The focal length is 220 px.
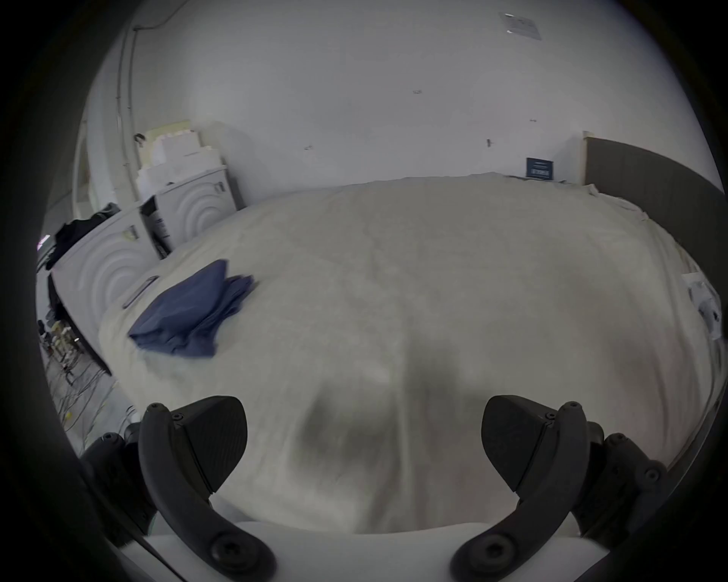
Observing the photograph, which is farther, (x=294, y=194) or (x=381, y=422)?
(x=294, y=194)

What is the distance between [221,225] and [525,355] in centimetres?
111.2

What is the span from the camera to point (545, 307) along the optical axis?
0.624ft

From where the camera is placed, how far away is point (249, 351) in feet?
0.692

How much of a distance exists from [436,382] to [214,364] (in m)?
0.236

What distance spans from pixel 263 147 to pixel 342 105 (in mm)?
572

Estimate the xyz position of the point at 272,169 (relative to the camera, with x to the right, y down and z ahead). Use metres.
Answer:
(-0.596, -0.785, 1.159)

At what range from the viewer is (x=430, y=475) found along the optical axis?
10.0cm

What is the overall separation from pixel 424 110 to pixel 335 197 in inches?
26.88

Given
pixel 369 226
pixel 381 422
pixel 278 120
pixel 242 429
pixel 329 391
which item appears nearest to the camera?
pixel 242 429

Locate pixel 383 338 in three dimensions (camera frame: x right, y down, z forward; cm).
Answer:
(1.8, 4.5, 20.2)

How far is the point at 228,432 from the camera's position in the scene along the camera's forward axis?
6.1cm

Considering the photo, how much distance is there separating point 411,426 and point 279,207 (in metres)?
0.906

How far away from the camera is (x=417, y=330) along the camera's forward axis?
203 mm

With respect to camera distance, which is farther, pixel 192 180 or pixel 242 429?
pixel 192 180

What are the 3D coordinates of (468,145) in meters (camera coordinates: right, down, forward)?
(0.526, -0.743, 0.842)

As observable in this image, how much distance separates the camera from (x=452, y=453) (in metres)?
0.110

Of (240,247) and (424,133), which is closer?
(240,247)

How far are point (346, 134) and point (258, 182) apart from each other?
27.12 inches

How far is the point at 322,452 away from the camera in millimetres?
124

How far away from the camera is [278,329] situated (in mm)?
233

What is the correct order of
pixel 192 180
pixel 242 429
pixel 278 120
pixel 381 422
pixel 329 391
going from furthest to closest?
1. pixel 278 120
2. pixel 192 180
3. pixel 329 391
4. pixel 381 422
5. pixel 242 429

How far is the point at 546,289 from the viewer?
21.0cm
